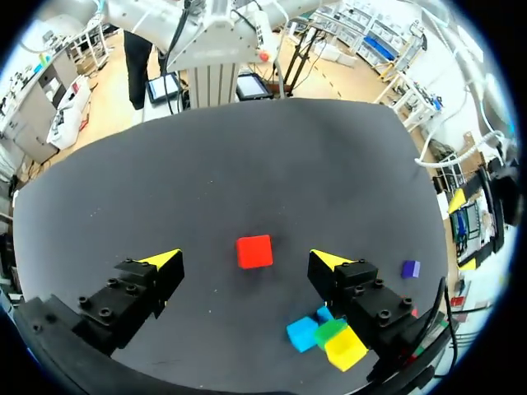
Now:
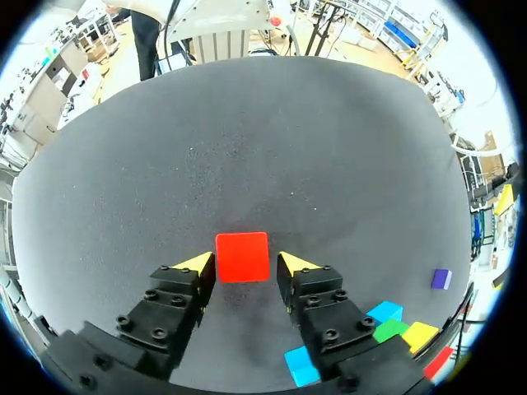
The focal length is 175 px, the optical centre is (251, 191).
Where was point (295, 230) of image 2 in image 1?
[287, 235]
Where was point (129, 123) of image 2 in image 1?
[154, 155]
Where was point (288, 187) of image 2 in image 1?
[281, 206]
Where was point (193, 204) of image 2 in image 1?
[217, 221]
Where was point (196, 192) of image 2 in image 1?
[218, 212]
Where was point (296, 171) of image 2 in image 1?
[285, 195]
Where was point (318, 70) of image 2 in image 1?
[302, 110]
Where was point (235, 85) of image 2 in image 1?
[239, 129]
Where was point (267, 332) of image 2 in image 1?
[274, 310]
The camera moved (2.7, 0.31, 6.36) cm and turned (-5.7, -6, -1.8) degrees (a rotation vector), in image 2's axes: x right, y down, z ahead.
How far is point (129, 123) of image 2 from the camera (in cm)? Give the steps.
Same point in image 1: (154, 155)
Lens distortion: too large to triangulate
Estimated depth ≈ 14.4 cm
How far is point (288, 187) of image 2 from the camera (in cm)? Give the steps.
Same point in image 1: (281, 206)
Lens distortion: small
With the camera's turn undone = (281, 206) rotated by (5.7, 6, 1.8) degrees = (300, 190)
Shift in x = 300 - 288 = 12 px
Pixels from centre = 300 - 251 = 49 px
Depth = (focal length × move right - pixels from centre × move ahead) / shift = (175 × 2.7 - 49 × 6.36) / 12 = (472.5 - 311.64) / 12 = 160.86 / 12 = 13.4 cm
